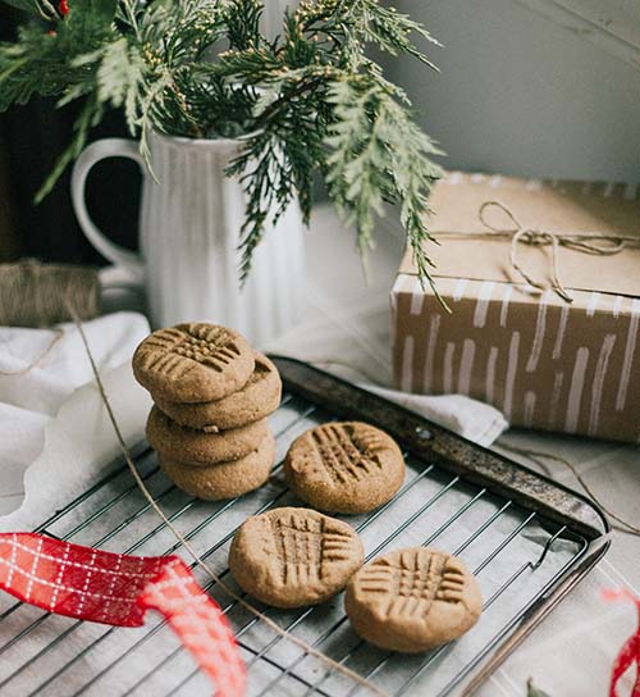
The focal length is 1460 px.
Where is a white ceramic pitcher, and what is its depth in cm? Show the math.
Pixel: (200, 240)
Edge pixels: (95, 142), (289, 324)
Apparent size = sqrt((289 - 95)**2 + (324 - 142)**2) = 266 px
Real size ~ 15.8 cm
Depth = focal length * real size / apparent size = 1460 * 15.8 / 266 = 86.7 cm
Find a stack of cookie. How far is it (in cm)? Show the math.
Pixel: (209, 408)
Edge pixels: (183, 324), (236, 495)
Apparent size = sqrt((236 - 183)**2 + (495 - 324)**2) = 179 px
Real size ~ 9.2 cm
Depth = focal length * real size / apparent size = 1460 * 9.2 / 179 = 75.0 cm
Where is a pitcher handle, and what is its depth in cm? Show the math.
Pixel: (81, 205)
Edge pixels: (96, 141), (132, 279)
Apparent size = sqrt((132 - 96)**2 + (279 - 141)**2) = 143 px
Real size ~ 8.6 cm
Depth = focal length * real size / apparent size = 1460 * 8.6 / 143 = 87.8 cm
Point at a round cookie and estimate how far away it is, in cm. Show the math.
Pixel: (295, 556)
Edge pixels: (229, 559), (364, 554)
Apparent size = sqrt((364 - 229)**2 + (559 - 554)**2) = 135 px
Real size ~ 6.7 cm
Depth = focal length * real size / apparent size = 1460 * 6.7 / 135 = 72.5 cm
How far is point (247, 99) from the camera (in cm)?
80.9
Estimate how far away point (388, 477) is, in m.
0.772
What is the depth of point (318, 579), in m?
0.714
